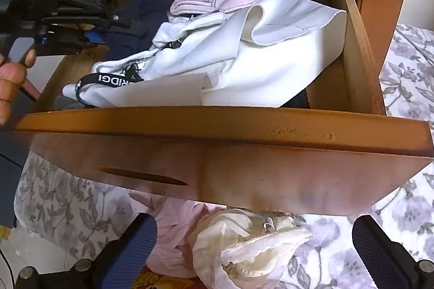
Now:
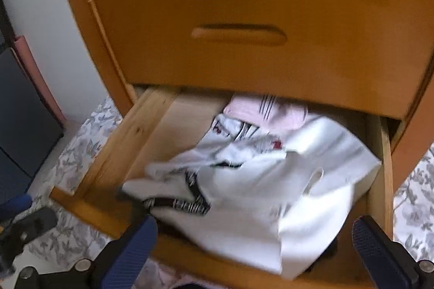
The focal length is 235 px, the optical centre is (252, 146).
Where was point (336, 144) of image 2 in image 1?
[293, 9]
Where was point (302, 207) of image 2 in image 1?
[250, 59]
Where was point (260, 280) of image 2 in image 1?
[170, 115]
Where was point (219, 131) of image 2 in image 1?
hidden
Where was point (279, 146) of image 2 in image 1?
[221, 12]
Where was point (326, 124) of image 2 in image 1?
out of view
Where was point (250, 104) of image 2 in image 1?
out of view
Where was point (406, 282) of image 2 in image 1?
on the gripper
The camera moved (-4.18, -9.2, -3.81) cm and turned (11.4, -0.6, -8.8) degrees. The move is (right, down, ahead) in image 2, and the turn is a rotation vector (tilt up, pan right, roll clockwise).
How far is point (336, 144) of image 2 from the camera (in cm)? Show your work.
Same point in image 1: (293, 9)
Lens distortion: too large to triangulate
Depth ≈ 28.9 cm
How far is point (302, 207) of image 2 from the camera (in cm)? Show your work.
Same point in image 1: (250, 59)
Lens distortion: too large to triangulate
Depth ≈ 22.4 cm
